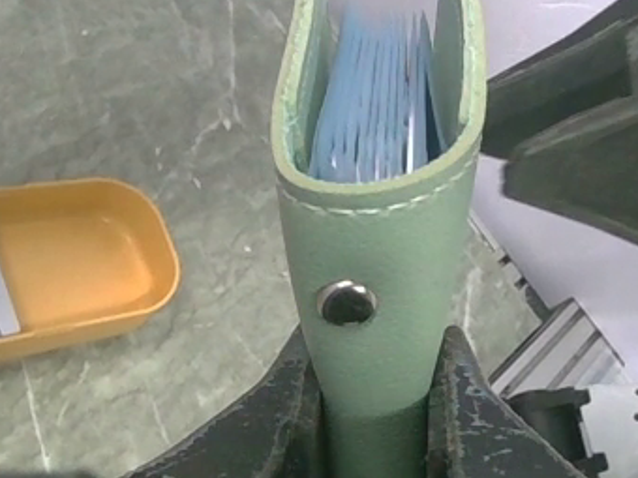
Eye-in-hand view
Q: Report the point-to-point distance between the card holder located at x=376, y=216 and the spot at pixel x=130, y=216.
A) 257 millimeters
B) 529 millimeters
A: B
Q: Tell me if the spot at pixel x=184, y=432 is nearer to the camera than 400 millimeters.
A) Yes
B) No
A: B
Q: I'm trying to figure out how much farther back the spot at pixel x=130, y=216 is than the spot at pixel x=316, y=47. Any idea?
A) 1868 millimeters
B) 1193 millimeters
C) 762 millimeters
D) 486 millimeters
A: D
